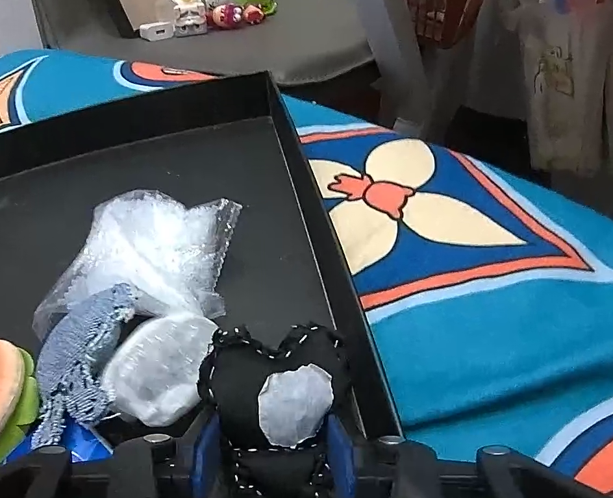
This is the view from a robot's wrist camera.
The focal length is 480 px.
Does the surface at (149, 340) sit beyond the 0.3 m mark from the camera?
no
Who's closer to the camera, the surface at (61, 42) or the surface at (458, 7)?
the surface at (458, 7)
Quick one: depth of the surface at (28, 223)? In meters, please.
0.244 m
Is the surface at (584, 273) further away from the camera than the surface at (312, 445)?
yes
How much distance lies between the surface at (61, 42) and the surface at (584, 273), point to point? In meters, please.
0.682 m
